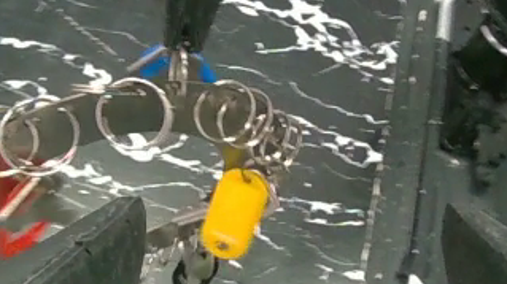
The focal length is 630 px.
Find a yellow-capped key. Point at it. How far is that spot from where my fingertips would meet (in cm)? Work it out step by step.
Where the fingertips would meet: at (291, 214), depth ≈ 14.9 cm
Yellow-capped key: at (239, 200), depth ≈ 24.7 cm
Forward = object depth − fingertip depth = 24.7 − 14.9 = 9.8 cm
Right of the fingertips ≈ -2.2 cm
Down from the fingertips ≈ 0.6 cm
Total distance = √(forward² + right² + down²) = √(9.8² + (-2.2)² + 0.6²) = 10.1 cm
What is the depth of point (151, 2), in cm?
53.4
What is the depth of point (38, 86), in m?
0.460
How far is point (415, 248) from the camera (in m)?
0.476
